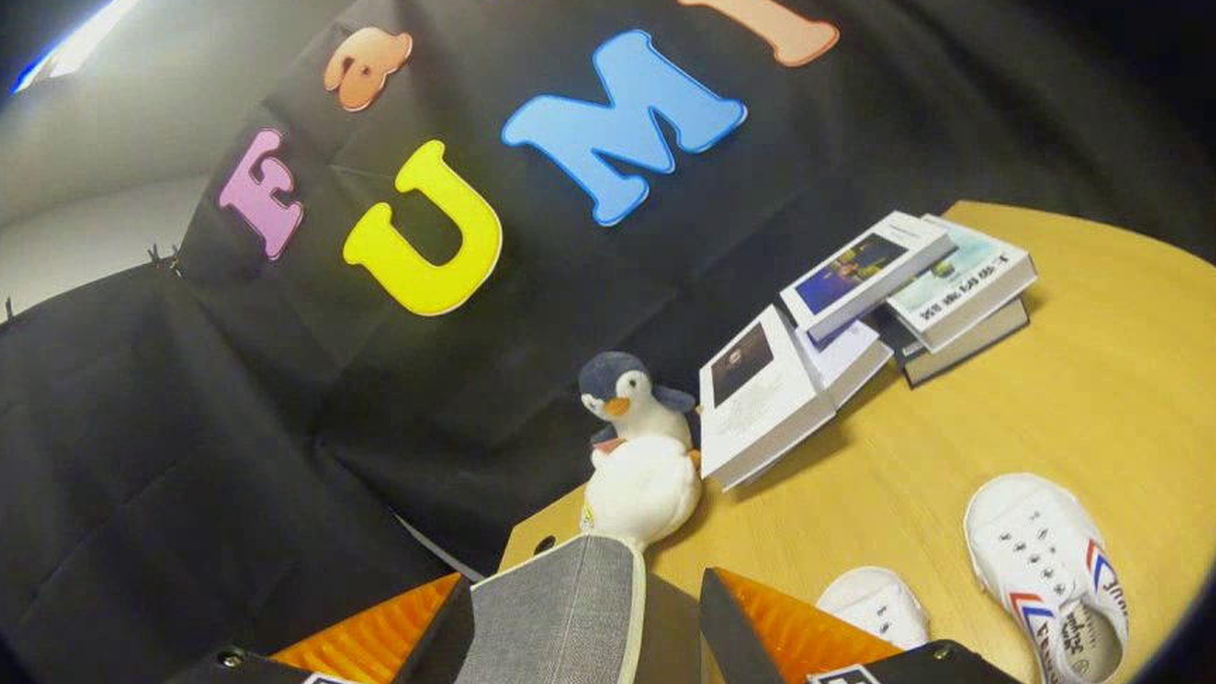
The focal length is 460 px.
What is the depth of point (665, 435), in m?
0.59
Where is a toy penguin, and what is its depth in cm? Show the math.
Pixel: (643, 406)
Opposite edges: (587, 408), (694, 403)
Apparent size = √((694 − 587)² + (408 − 403)²) = 107 px
Actual size ≈ 15.0 cm
Distance = focal length × actual size ÷ apparent size = 460 × 15.0 ÷ 107 = 64.5 cm
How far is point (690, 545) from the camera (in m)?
0.51
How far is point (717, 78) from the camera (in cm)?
57.5
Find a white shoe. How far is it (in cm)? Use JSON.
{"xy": [869, 597], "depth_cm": 26.0}
